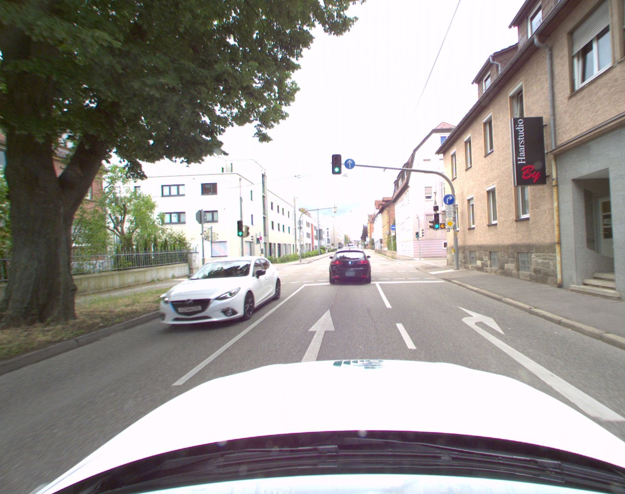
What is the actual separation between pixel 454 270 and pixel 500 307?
8.81 m

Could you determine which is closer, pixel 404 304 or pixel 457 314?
pixel 457 314

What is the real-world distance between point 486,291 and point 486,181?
6.24 metres

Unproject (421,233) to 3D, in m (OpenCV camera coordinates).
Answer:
(10.81, -1.26, 29.07)

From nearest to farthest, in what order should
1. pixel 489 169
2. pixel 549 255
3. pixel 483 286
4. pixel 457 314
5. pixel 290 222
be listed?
pixel 457 314 < pixel 549 255 < pixel 483 286 < pixel 489 169 < pixel 290 222

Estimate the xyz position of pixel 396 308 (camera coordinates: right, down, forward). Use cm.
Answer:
(208, 147, 732)

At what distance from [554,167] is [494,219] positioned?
195 inches

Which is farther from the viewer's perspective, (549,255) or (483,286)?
(483,286)

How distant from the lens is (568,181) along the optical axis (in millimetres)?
7390

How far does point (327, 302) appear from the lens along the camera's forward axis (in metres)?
8.47

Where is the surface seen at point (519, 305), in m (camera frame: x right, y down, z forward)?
(4.87, 1.36, 6.69)

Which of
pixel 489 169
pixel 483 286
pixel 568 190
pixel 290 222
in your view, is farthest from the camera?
pixel 290 222

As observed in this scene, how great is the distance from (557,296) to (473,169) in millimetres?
8864

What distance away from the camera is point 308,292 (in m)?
10.7

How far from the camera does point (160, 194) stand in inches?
1361

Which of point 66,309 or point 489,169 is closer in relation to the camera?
point 66,309

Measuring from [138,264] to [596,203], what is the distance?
1885cm

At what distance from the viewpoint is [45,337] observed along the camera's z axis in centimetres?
606

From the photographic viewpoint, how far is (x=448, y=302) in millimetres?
7589

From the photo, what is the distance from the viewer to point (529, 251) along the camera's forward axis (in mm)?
9349

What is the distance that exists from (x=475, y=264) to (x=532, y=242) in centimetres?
506

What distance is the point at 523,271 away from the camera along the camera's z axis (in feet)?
32.3

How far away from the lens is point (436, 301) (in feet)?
25.6
